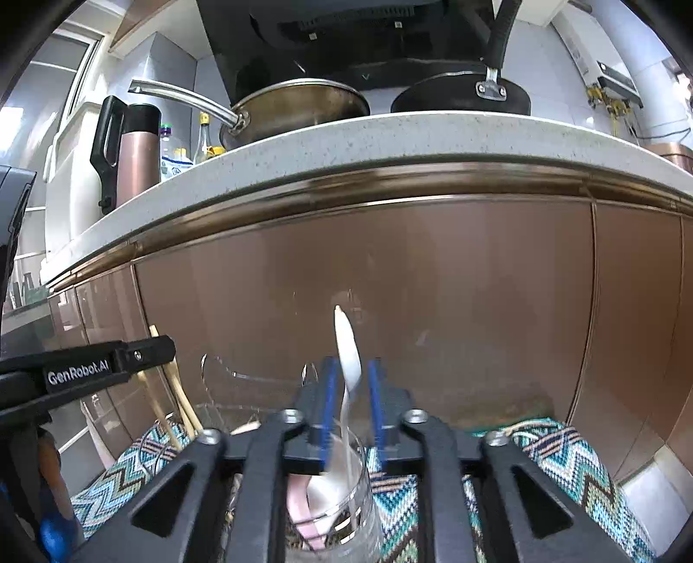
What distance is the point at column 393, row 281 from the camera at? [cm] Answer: 23.5cm
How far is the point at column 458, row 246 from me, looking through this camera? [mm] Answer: 220mm
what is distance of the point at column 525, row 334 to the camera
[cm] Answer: 23.3cm
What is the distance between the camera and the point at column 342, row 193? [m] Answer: 0.220m
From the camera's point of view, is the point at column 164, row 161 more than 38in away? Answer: Nope
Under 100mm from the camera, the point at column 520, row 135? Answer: Nope
